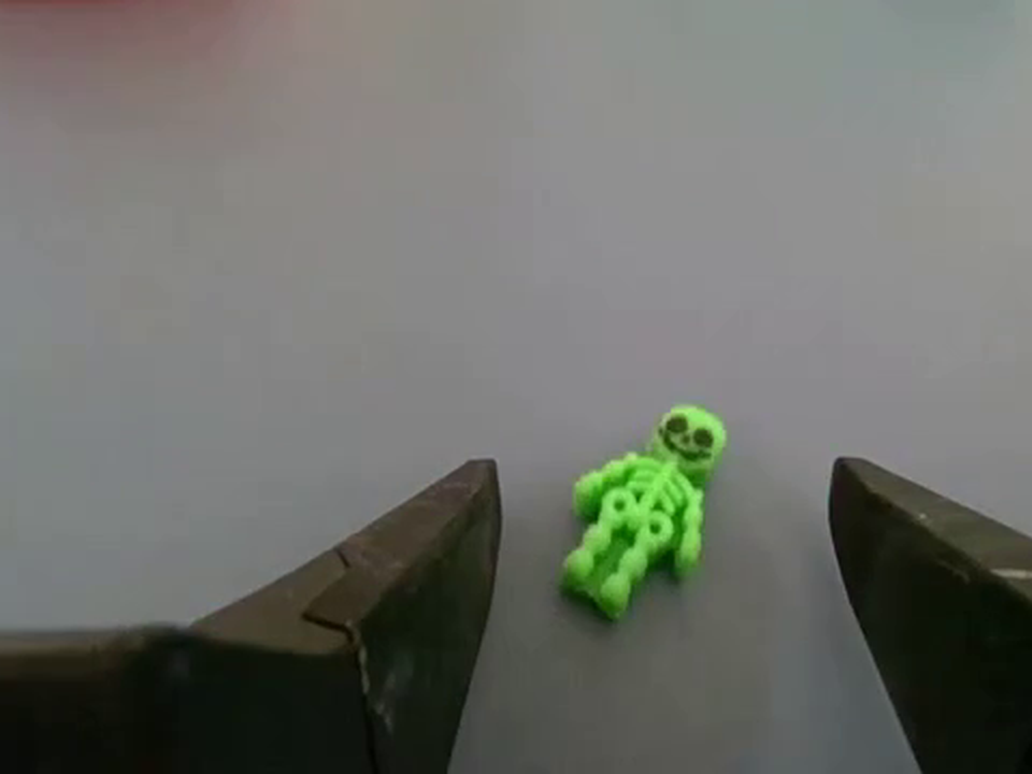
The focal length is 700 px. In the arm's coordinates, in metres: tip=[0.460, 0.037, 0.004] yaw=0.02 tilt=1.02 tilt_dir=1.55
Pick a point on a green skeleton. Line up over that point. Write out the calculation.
Green skeleton: at (646, 523)
Going straight down, the gripper lands at: (667, 503)
Offset right in the picture ~ -0.003 m
Offset up in the picture ~ -0.005 m
Picture right, in the arm's axes = (cos(yaw), sin(yaw)) = (cos(0.02), sin(0.02)) = (1.000, 0.020)
Picture up, in the arm's axes = (-sin(yaw), cos(yaw)) = (-0.020, 1.000)
Move = offset right * picture right + offset up * picture up = -0.003 * (1.000, 0.020) + (-0.005) * (-0.020, 1.000) = (-0.003, -0.005) m
Target = tip + move = (0.460, 0.037) + (-0.003, -0.005) = (0.457, 0.032) m
Length of the move = sqrt((-0.003)**2 + (-0.005)**2) = 0.006 m
Lined up already (within 0.02 m)? 0.006 < 0.02, so yes
